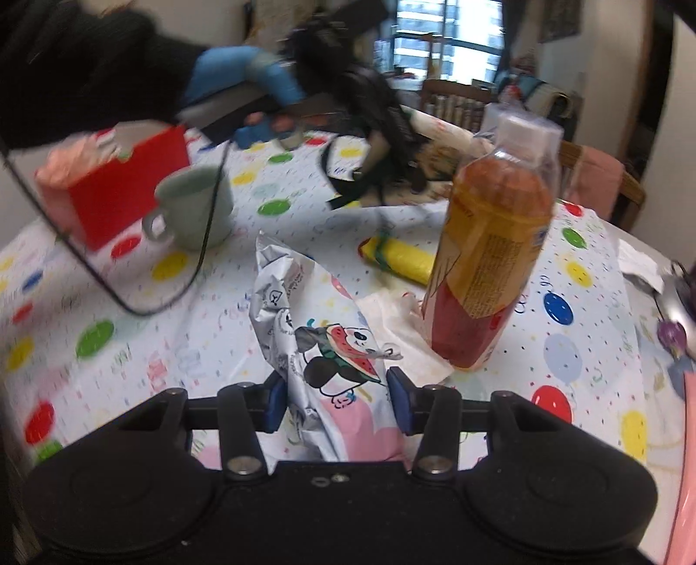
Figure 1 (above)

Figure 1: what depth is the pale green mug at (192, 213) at I'd say 29.4 cm.
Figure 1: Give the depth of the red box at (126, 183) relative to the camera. Maybe 34.7 cm.
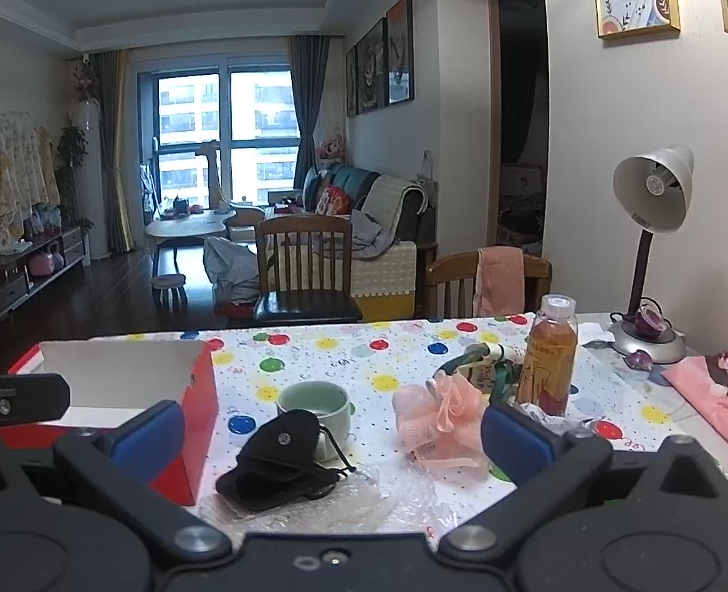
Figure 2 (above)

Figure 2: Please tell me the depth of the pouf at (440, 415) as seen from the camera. Somewhere near 50.3 cm.
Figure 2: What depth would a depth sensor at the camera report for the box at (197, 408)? Somewhere near 50.5 cm.
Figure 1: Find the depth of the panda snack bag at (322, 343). I'd say 13.1 cm.
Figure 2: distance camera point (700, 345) Approximately 81.2 cm.
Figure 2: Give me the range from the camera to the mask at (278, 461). It's roughly 45.1 cm from the lens.
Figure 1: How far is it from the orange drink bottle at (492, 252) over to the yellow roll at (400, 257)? roughly 14.2 cm
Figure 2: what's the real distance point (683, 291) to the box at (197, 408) Best guess: 98.8 cm.
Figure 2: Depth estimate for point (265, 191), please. Around 511.6 cm.
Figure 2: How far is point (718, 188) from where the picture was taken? 73.1 cm.
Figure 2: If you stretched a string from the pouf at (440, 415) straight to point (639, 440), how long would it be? Close to 30.0 cm.
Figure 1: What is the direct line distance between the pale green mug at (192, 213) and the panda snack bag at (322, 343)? It's about 24.0 cm.
